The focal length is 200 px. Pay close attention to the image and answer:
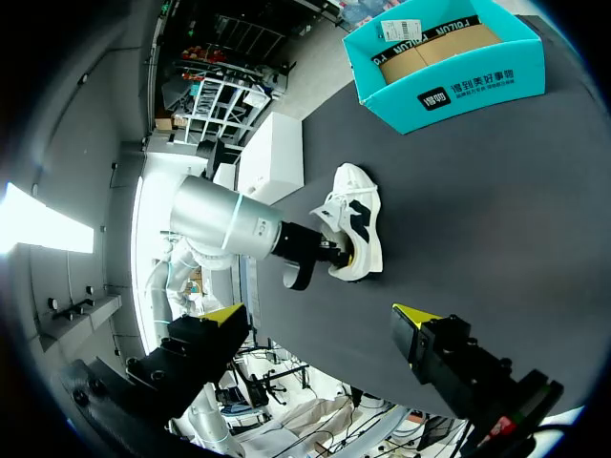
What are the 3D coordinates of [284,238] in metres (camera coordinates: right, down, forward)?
(-0.059, 0.005, 0.334)

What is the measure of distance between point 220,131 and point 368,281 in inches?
185.86

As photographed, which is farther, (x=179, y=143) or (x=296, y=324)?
(x=179, y=143)

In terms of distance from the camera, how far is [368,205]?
0.450 meters

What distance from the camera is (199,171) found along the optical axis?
4.111 metres

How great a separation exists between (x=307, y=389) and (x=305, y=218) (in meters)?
2.303

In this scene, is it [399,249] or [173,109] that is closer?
[399,249]

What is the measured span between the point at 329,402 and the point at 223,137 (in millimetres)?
5585

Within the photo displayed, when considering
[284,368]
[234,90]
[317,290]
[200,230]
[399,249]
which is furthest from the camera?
[234,90]

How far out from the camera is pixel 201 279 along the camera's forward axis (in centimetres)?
390.5

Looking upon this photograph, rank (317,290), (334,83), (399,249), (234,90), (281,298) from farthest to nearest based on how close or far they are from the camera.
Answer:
(234,90), (334,83), (281,298), (317,290), (399,249)

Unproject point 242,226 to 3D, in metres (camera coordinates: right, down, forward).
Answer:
(-0.116, -0.012, 0.282)

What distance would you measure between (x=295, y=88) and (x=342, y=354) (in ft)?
10.720

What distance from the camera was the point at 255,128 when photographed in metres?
3.593

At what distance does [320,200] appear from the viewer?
25.10 inches

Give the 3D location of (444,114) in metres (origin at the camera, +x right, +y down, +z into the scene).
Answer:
(0.259, -0.250, 0.302)

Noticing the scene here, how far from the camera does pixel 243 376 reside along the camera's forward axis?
155.6 cm

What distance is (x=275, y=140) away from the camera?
0.644m

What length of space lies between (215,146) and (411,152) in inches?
153.32

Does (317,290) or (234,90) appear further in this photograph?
(234,90)

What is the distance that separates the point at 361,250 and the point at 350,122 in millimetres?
392

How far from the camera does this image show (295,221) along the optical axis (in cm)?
74.7

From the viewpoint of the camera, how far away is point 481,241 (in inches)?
10.84
